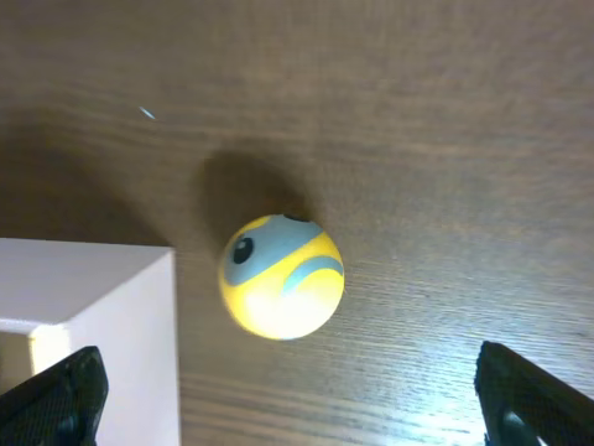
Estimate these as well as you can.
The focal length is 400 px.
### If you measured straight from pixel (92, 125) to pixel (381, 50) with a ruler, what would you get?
160mm.

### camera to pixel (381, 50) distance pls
201mm.

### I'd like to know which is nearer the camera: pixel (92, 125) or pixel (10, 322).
Pixel (10, 322).

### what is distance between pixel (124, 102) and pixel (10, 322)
130mm.

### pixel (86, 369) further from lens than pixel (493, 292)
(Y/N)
N.

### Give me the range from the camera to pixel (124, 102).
214mm.

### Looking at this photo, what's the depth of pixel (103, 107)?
215mm.

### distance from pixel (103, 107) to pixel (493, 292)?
234mm.

